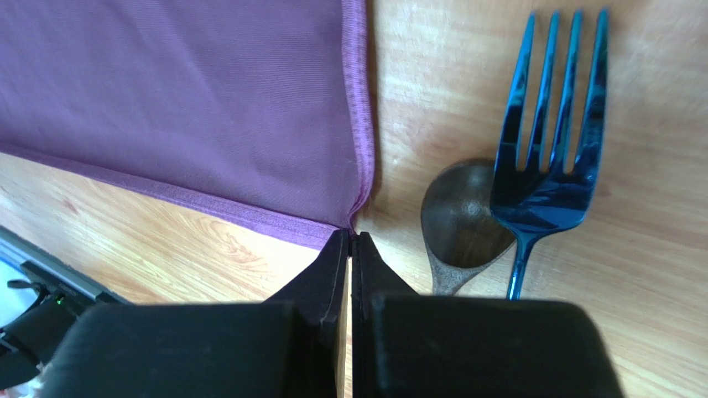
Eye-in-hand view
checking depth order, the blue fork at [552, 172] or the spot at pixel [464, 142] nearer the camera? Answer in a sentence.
Of the blue fork at [552, 172] and the spot at pixel [464, 142], the one in front from the camera's view is the blue fork at [552, 172].
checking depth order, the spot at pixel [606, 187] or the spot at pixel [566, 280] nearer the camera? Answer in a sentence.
Of the spot at pixel [606, 187] and the spot at pixel [566, 280], the one in front from the camera's view is the spot at pixel [606, 187].
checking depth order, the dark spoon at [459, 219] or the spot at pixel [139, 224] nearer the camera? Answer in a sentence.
Of the dark spoon at [459, 219] and the spot at pixel [139, 224], the one in front from the camera's view is the dark spoon at [459, 219].
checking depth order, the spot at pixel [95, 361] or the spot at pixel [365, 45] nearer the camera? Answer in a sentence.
Of the spot at pixel [95, 361] and the spot at pixel [365, 45], the one in front from the camera's view is the spot at pixel [95, 361].
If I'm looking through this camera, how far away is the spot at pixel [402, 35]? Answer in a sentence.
The spot at pixel [402, 35] appears at a camera distance of 108 mm.
